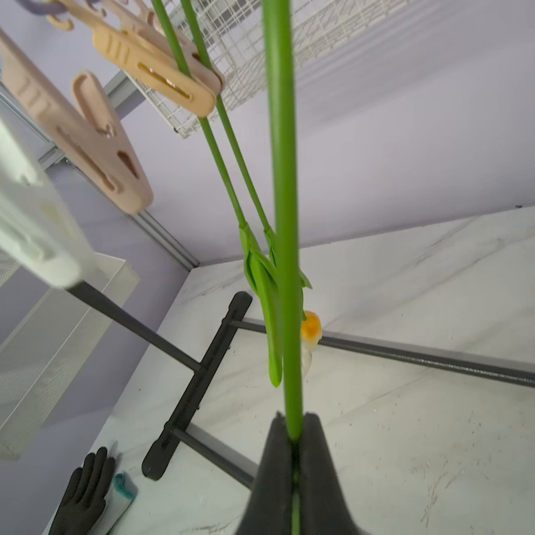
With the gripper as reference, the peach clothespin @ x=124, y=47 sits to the left.
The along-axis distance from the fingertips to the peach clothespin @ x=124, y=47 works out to 4.5 inches.
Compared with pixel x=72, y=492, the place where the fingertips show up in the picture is higher.
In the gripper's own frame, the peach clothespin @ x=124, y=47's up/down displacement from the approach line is 4.3 inches up.
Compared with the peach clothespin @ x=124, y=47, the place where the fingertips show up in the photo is lower.
